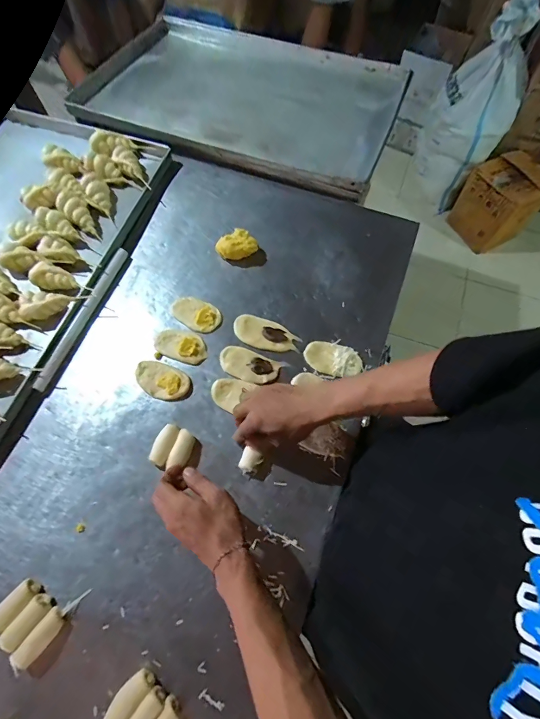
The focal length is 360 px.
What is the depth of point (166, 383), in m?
0.577
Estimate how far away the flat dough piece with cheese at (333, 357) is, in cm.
59.6
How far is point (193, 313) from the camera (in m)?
0.622
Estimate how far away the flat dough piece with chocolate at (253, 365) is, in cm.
59.0
